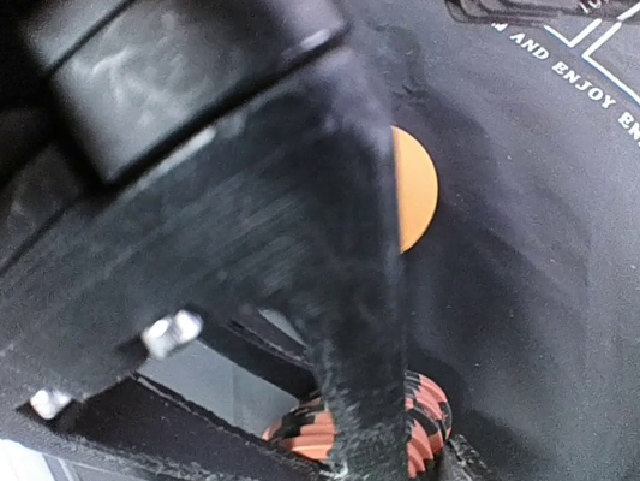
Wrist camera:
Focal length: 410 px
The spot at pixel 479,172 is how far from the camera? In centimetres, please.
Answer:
12.7 centimetres.
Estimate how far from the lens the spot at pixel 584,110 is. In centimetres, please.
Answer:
12.7 centimetres.
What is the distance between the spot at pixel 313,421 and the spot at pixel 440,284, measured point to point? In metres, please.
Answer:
0.058 metres.
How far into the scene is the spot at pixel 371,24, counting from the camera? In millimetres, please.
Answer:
153 millimetres.
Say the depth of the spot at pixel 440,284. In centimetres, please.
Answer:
11.9 centimetres.
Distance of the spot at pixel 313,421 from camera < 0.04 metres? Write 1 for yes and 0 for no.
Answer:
0
